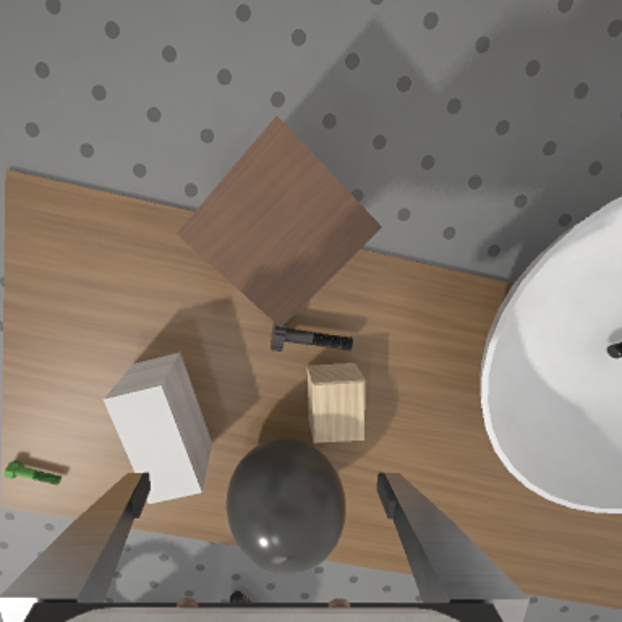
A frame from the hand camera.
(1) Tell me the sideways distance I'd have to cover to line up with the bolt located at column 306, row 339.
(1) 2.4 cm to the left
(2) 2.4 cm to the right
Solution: 2
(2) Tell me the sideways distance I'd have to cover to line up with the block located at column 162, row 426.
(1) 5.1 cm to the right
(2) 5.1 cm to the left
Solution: 2
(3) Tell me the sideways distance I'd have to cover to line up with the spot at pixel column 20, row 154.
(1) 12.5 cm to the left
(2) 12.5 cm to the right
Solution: 1
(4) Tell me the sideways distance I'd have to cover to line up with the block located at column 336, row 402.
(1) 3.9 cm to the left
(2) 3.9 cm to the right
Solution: 2
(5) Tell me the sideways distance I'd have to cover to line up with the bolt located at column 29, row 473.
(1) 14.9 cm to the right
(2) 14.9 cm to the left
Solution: 2
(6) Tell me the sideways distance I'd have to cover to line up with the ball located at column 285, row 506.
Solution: 1.1 cm to the right
